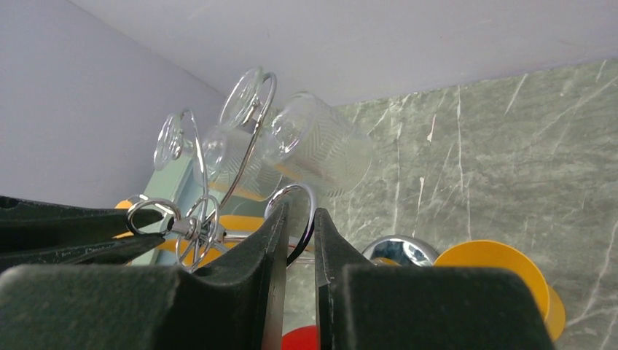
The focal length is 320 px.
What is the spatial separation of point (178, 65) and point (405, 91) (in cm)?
52.5

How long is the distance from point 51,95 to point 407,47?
2.088ft

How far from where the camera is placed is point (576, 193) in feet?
1.163

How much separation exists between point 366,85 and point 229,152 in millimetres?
415

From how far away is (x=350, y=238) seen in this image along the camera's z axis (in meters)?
0.534

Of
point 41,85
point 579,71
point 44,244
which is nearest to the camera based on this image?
point 44,244

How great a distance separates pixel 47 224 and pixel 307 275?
0.435 metres

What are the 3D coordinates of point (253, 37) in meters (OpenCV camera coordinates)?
(-0.109, -0.241, 0.559)

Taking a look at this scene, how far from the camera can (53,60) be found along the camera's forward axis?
1.904 feet

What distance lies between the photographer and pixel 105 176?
64.2 cm

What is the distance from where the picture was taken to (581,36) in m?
0.369

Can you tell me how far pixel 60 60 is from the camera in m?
0.586

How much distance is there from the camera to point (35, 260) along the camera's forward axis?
0.555ft

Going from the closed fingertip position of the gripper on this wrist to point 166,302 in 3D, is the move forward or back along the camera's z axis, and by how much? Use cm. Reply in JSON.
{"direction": "back", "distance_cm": 11.6}

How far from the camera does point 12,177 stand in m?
0.543

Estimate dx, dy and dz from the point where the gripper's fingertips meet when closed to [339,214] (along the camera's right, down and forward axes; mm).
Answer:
(51, 55, 417)

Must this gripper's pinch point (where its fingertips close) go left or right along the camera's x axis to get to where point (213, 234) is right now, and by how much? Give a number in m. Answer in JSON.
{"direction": "left", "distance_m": 0.069}

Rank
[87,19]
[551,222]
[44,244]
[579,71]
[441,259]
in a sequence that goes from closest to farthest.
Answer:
[44,244] < [441,259] < [551,222] < [579,71] < [87,19]

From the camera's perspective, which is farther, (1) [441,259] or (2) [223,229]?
(1) [441,259]

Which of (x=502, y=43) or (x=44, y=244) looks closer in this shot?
(x=44, y=244)

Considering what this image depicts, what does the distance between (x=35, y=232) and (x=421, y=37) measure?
1.534 ft

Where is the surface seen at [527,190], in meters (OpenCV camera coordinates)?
(0.263, 0.021, 0.387)

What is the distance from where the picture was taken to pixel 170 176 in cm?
56.5

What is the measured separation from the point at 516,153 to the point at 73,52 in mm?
780

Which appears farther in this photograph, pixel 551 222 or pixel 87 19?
pixel 87 19

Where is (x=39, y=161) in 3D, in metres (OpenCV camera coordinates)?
(-0.500, -0.022, 0.568)

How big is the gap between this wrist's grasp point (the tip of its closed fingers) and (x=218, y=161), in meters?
0.110
